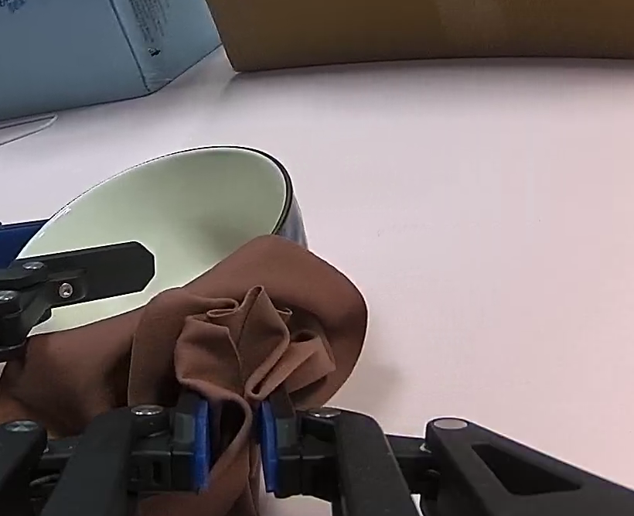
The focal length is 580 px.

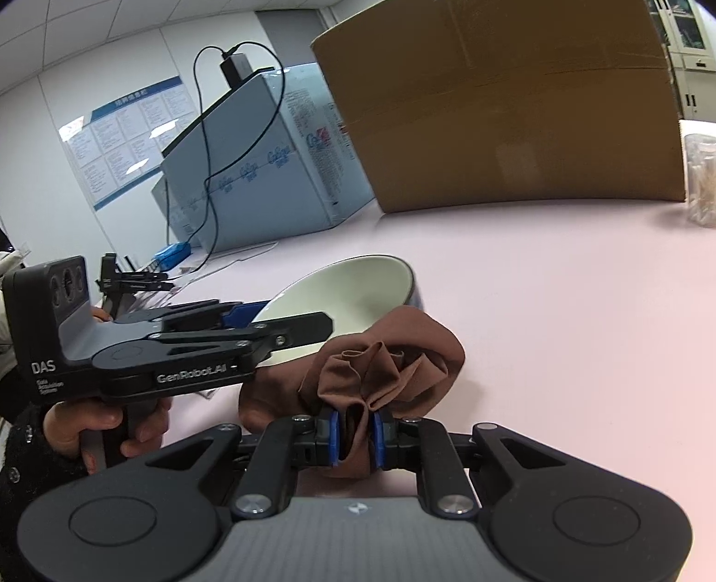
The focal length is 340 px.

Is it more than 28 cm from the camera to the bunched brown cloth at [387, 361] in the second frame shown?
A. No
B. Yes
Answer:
A
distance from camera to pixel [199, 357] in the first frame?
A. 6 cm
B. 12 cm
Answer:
B
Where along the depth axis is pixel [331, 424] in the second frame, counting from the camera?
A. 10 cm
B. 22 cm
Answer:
A
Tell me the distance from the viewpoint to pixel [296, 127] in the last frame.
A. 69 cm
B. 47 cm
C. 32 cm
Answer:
B
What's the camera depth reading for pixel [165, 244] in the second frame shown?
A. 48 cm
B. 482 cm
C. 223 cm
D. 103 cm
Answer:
C
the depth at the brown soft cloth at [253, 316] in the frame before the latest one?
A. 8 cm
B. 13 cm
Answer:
B
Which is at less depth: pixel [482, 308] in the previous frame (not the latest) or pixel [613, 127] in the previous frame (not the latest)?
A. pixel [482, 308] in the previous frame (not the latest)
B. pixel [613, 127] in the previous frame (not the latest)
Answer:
A
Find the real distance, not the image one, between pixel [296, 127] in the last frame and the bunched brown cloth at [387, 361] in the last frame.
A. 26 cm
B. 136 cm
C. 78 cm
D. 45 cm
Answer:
D
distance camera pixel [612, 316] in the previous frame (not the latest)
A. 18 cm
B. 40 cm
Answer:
A
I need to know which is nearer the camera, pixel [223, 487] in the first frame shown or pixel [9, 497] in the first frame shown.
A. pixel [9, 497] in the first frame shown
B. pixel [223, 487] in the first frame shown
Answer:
A
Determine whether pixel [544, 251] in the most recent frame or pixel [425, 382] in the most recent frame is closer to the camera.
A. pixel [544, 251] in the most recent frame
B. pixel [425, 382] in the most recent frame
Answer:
B
